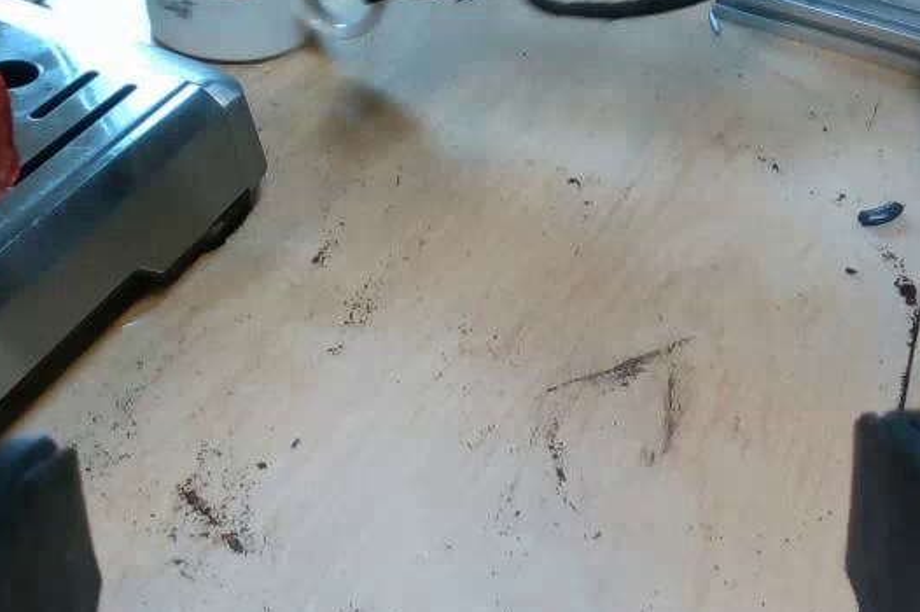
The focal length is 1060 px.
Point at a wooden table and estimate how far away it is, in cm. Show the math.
Position in the image: (572, 350)
Edge pixels: (114, 322), (913, 322)
Size in the image = 913 - 114 = 799 px
Physical size ≈ 29.7 cm
Distance = focal length · physical size / size in the image = 1060 · 29.7 / 799 = 39.4 cm
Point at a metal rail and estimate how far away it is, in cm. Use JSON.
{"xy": [850, 16], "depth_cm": 56.5}
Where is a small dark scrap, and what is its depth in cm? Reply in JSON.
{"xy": [878, 214], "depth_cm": 45.8}
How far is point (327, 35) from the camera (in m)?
0.52
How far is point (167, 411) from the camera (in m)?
0.34
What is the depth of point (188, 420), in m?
0.34
